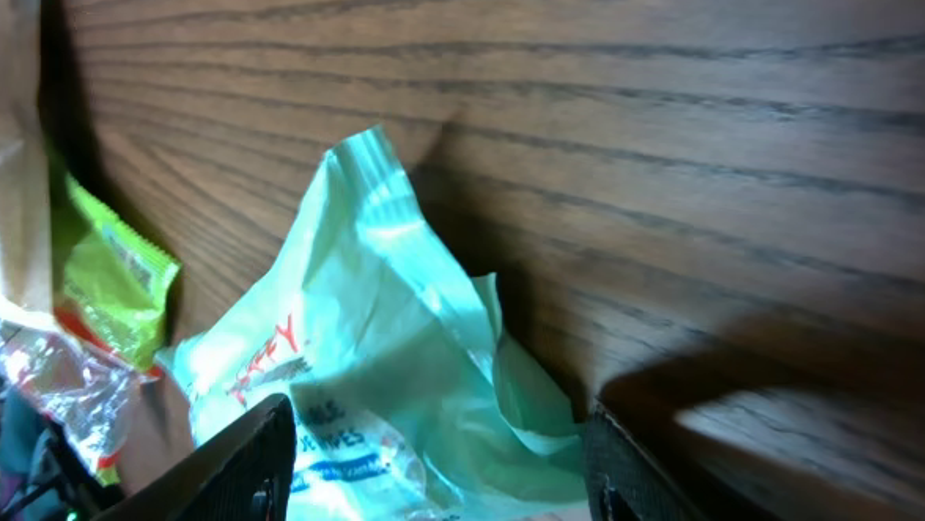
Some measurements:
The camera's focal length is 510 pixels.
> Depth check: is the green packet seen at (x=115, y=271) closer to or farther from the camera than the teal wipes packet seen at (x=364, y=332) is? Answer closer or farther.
farther
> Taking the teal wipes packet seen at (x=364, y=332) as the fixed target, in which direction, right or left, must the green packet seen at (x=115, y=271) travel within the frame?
right
